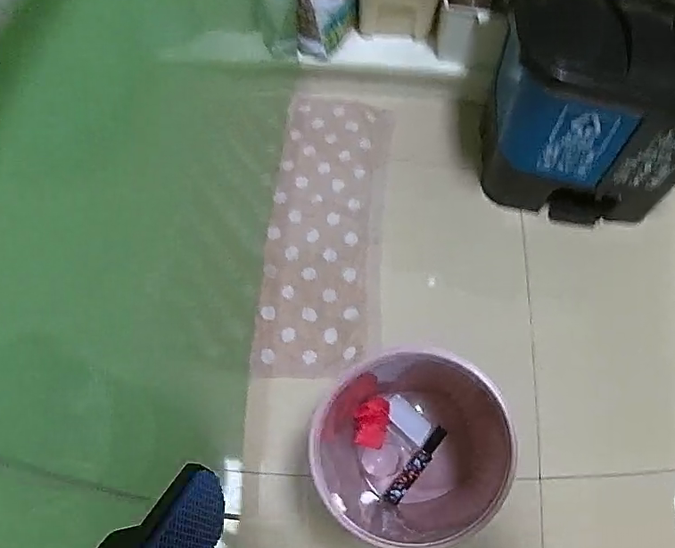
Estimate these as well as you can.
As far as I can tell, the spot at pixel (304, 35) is 100cm from the camera.
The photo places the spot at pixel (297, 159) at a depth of 105cm.
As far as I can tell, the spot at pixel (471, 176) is 103cm from the camera.
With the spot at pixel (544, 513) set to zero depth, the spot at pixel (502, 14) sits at 15cm.
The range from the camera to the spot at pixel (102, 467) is 30cm.
